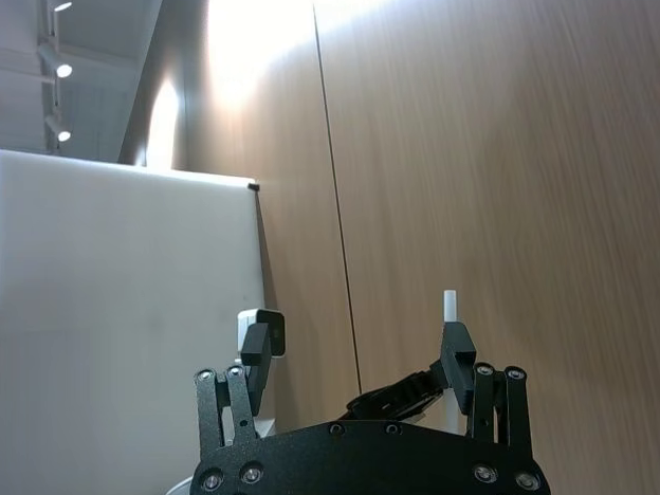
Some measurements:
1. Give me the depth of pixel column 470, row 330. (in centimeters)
51.7 cm
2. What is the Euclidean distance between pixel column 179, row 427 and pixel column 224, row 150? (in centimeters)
86.8 cm
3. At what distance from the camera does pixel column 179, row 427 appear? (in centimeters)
88.8 cm
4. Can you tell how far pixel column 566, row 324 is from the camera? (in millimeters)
411 mm
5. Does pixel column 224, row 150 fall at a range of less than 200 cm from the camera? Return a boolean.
True
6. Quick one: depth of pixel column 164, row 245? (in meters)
0.975 m
